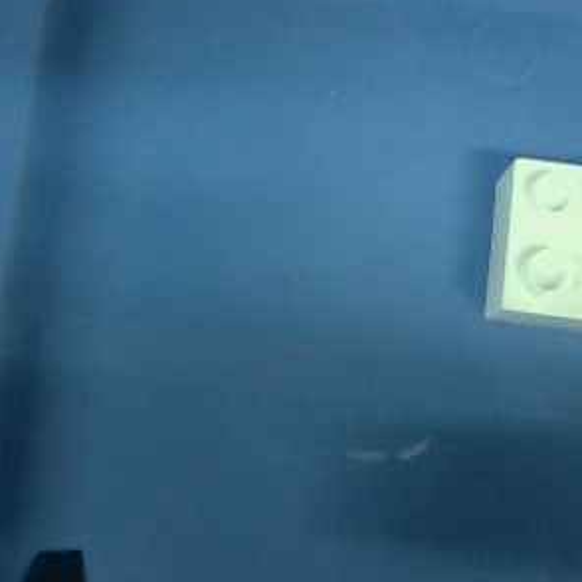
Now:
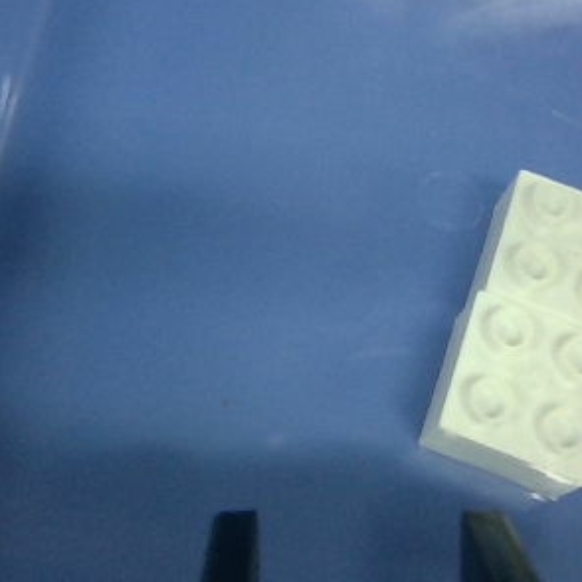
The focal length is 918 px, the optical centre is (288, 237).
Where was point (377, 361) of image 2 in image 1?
[433, 228]
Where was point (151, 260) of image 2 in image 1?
[196, 143]
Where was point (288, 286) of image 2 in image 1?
[337, 157]
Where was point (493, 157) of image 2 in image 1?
out of view
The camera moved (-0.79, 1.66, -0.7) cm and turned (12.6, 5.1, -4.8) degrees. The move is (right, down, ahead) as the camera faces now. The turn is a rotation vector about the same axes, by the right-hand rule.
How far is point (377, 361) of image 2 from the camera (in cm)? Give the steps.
In image 1: (433, 228)
Lens distortion: small
Corrected for the turn = (433, 228) rotated by (-12.6, -5.1, 4.8) degrees = (344, 441)
Parallax in y = 441 - 361 = 80 px
Pixels from centre = 441 - 237 = 204 px
Depth = (focal length · move down - pixels from centre · move ahead) / parallax = (918 · 1.66 - 204 · (-0.7)) / 80 = (1523.88 - (-142.8)) / 80 = 1666.68 / 80 = 20.8 cm
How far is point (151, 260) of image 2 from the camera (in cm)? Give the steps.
In image 1: (196, 143)
Lens distortion: small
Corrected for the turn = (196, 143) rotated by (-12.6, -5.1, 4.8) degrees = (112, 335)
Parallax in y = 335 - 260 = 75 px
Pixels from centre = 335 - 237 = 98 px
Depth = (focal length · move down - pixels from centre · move ahead) / parallax = (918 · 1.66 - 98 · (-0.7)) / 75 = (1523.88 - (-68.6)) / 75 = 1592.48 / 75 = 21.2 cm
